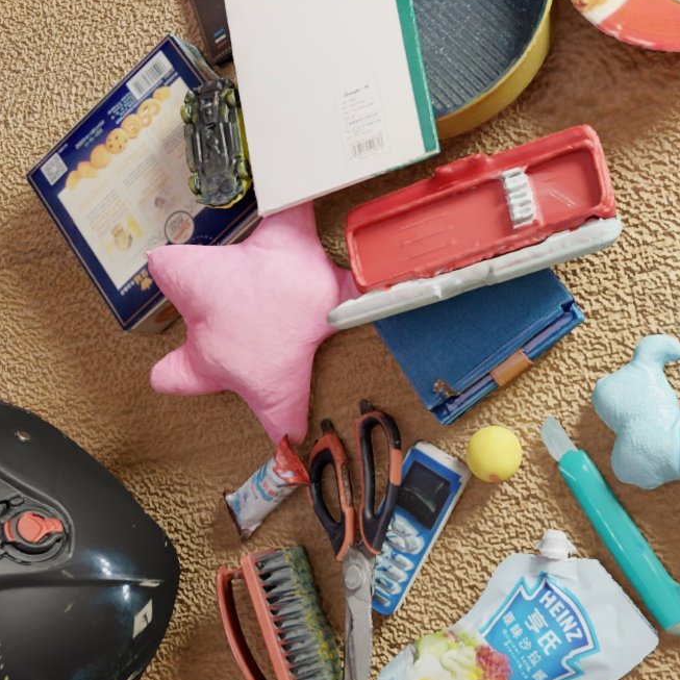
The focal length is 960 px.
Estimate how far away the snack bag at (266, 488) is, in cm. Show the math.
Opposite edges: (232, 518), (299, 457)
Real size ≈ 6.9 cm
Size in pixels = √((299 − 232)² + (518 − 457)²) = 91 px
Depth = focal length × real size ÷ size in pixels = 960 × 6.9 ÷ 91 = 72.8 cm
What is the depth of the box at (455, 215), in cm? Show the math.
Opposite edges: (327, 315), (621, 223)
Real size ≈ 21.2 cm
Size in pixels = √((621 − 327)² + (315 − 223)²) = 308 px
Depth = focal length × real size ÷ size in pixels = 960 × 21.2 ÷ 308 = 66.1 cm
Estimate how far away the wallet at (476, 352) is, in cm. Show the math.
Opposite edges: (406, 378), (559, 279)
Real size ≈ 13.4 cm
Size in pixels = √((559 − 406)² + (378 − 279)²) = 182 px
Depth = focal length × real size ÷ size in pixels = 960 × 13.4 ÷ 182 = 70.7 cm
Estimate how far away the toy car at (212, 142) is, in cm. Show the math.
Opposite edges: (206, 81), (225, 208)
Real size ≈ 9.8 cm
Size in pixels = √((225 − 206)² + (208 − 81)²) = 128 px
Depth = focal length × real size ÷ size in pixels = 960 × 9.8 ÷ 128 = 73.5 cm
